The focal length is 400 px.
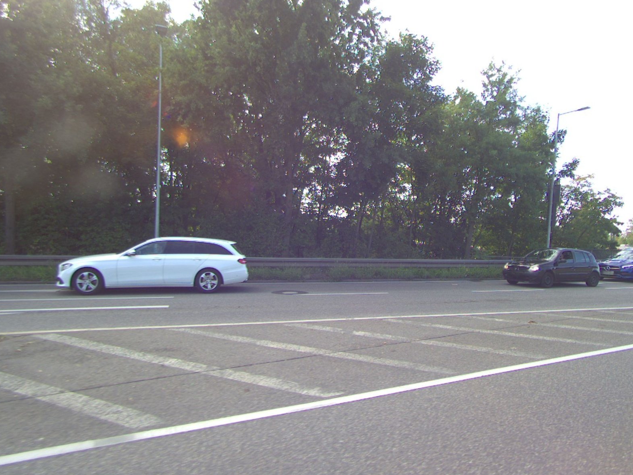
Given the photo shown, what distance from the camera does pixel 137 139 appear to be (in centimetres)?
1638

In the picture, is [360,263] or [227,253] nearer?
[227,253]

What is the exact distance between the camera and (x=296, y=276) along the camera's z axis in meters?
14.2

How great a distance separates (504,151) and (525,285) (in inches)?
295

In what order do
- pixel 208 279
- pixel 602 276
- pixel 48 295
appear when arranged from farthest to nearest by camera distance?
pixel 602 276 → pixel 208 279 → pixel 48 295

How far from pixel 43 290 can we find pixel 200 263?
3843mm

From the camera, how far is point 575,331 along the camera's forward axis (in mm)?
6670

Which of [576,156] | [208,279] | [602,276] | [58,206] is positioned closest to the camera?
[208,279]

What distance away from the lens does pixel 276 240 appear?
60.2ft

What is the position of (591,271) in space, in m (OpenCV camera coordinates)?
(10.52, 1.25, 15.26)

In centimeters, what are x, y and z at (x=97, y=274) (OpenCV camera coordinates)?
(-548, 87, 981)

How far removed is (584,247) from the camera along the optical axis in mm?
26159

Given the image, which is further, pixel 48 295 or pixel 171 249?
pixel 171 249

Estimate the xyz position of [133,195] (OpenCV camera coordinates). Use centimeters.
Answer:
(-792, -175, 1696)

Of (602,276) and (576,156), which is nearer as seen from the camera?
(602,276)

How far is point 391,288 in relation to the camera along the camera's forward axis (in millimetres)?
11542

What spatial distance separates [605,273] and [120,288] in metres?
19.6

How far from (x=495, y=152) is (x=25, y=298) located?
1864 cm

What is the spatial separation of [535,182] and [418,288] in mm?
12394

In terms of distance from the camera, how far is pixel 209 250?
10.8 metres

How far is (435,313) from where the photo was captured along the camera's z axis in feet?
26.1

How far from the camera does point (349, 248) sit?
19591 millimetres

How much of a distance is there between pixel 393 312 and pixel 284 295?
2.93m
